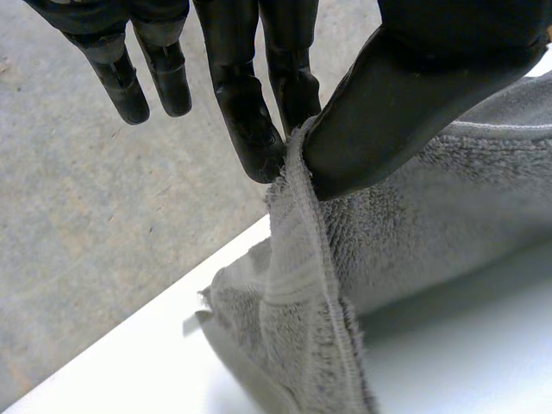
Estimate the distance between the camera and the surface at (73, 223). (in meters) 0.521 m
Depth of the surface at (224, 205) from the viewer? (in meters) 0.636 m
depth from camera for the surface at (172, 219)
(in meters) 0.592 m
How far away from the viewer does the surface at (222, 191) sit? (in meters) 0.634 m
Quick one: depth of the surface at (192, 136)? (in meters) 0.607 m
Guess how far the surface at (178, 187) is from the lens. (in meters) 0.596 m
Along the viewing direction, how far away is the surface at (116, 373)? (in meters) 0.409 m
